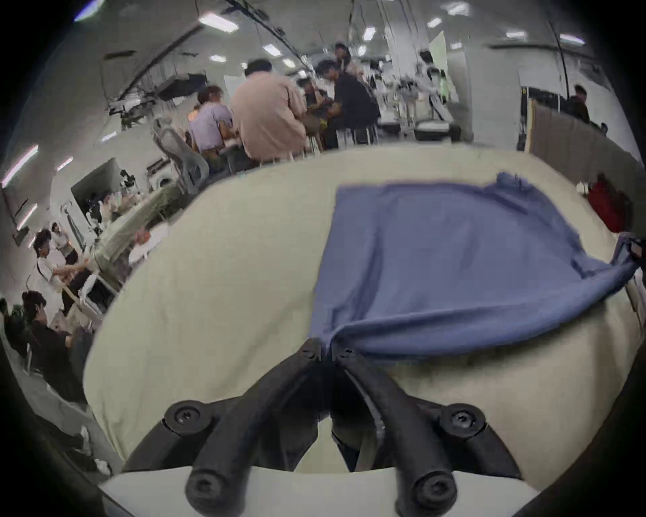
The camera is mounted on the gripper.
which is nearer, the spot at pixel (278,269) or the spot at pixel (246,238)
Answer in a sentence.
That's the spot at pixel (278,269).
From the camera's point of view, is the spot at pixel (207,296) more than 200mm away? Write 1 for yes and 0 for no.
1
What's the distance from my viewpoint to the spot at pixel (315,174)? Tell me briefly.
Looks like 632mm.
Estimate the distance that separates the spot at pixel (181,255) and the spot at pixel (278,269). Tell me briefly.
Close to 353mm.
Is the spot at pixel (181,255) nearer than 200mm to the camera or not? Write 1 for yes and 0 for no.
0
